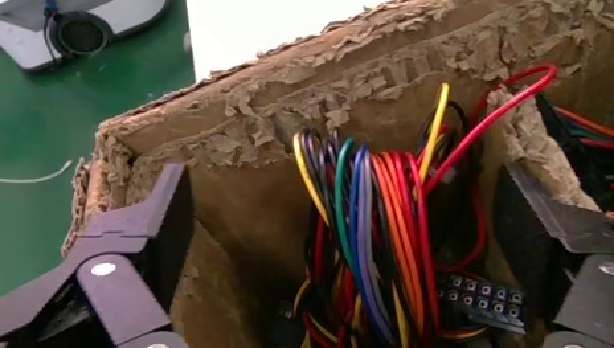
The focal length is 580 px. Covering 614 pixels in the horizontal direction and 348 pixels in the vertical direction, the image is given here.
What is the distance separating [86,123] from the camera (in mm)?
1777

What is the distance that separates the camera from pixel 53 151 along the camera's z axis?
5.770 ft

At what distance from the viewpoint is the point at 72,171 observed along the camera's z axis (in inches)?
65.65

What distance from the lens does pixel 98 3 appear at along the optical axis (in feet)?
5.84

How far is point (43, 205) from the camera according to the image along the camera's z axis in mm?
1633

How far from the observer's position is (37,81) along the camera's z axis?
2.04 metres

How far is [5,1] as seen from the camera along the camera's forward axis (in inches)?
67.18

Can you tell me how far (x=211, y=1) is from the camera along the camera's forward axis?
0.71 meters

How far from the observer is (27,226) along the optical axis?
1611 mm
